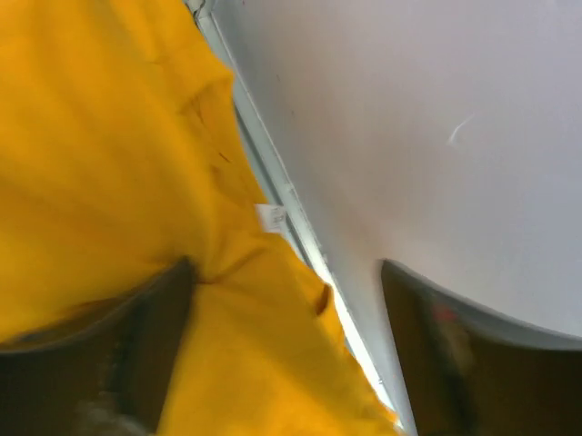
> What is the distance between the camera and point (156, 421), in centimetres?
11.2
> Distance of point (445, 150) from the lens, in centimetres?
11.5
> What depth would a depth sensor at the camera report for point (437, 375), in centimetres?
9.4
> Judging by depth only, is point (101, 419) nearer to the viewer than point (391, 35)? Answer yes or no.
Yes
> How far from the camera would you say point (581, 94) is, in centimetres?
8.5
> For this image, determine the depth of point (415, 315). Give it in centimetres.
11.0
